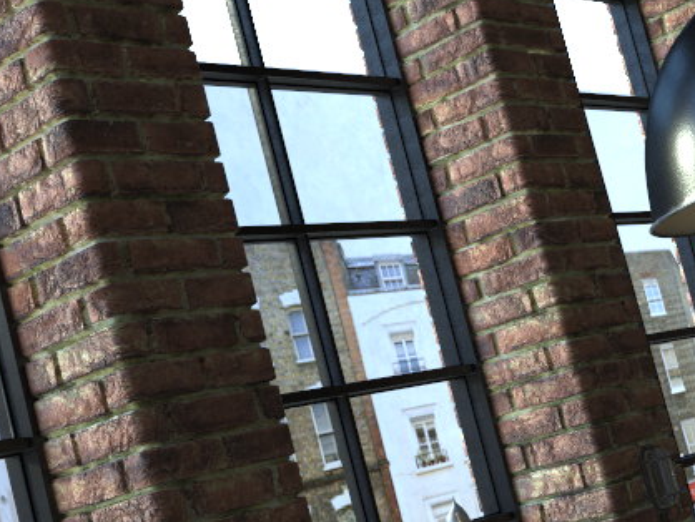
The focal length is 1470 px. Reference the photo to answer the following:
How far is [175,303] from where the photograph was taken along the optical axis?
2.35m

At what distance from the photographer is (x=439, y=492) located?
314 cm

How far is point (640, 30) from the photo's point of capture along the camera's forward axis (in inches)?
171

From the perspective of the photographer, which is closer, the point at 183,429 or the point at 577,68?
the point at 183,429

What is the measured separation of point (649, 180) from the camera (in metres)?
1.94

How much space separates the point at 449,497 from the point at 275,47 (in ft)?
3.42

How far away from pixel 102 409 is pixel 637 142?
2355 millimetres

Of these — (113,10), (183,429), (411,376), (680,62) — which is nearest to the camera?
(680,62)

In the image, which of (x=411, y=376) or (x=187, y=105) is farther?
(x=411, y=376)

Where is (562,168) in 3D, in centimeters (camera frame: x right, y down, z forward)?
(49, -21, 333)

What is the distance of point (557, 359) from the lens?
10.4ft

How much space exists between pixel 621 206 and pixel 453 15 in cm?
98

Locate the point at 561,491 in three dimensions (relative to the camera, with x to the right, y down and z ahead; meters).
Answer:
(0.47, 0.50, 3.17)

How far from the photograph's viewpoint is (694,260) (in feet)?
14.0

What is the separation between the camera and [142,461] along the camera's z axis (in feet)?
7.31

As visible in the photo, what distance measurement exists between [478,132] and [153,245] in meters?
1.13

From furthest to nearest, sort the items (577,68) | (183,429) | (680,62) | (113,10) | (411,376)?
1. (577,68)
2. (411,376)
3. (113,10)
4. (183,429)
5. (680,62)

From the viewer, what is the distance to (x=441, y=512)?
3121 mm

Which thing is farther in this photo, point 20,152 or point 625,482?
point 625,482

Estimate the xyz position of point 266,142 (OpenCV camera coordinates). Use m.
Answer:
(-0.17, -0.25, 3.07)

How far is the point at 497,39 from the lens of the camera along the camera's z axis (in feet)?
10.8

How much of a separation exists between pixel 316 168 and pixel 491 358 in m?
0.58

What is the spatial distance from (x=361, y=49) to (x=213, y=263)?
3.63ft
